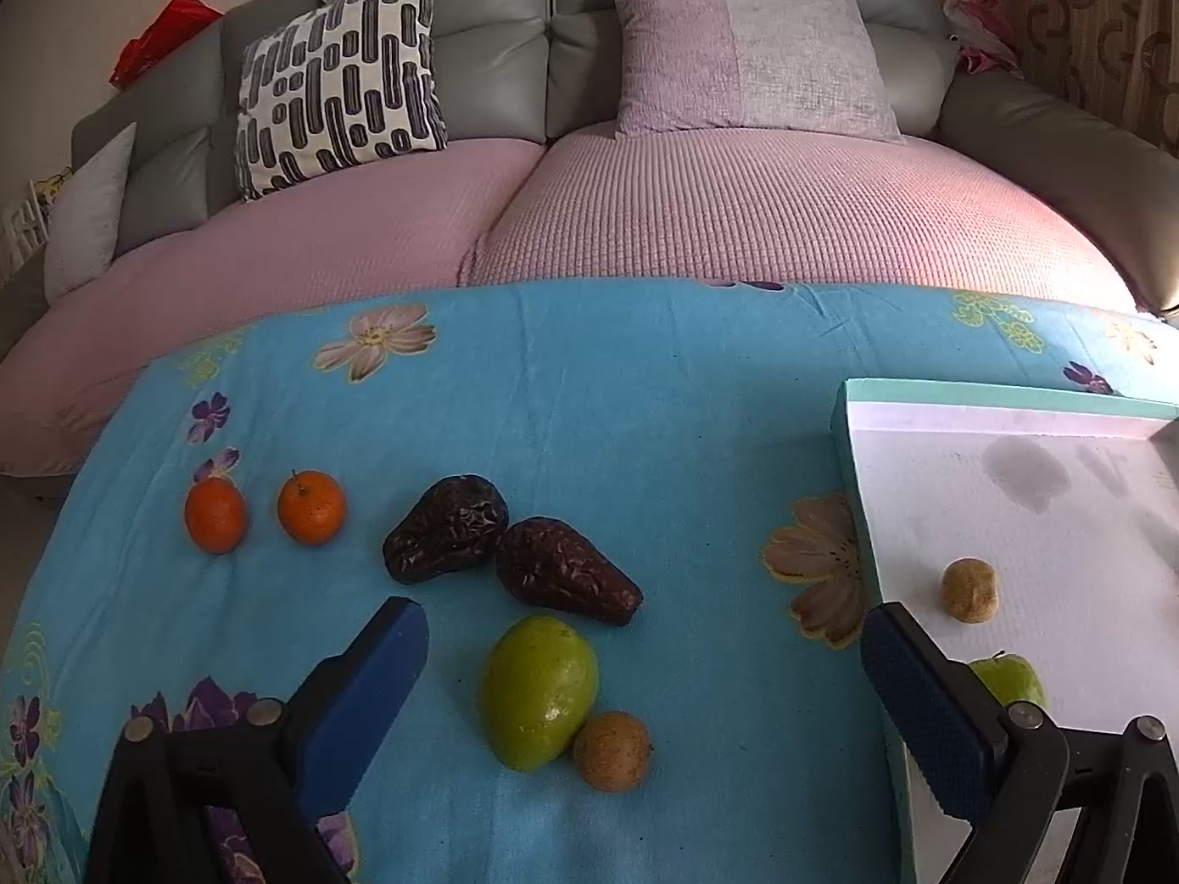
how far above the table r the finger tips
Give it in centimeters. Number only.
5.8
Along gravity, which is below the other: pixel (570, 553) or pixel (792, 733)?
pixel (792, 733)
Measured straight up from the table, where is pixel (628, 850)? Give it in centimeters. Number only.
0.0
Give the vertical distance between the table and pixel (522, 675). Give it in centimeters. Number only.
2.8
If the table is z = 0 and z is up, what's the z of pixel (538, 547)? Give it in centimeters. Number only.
2.3
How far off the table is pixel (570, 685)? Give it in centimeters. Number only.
2.3
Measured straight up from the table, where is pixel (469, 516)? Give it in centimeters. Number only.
2.1
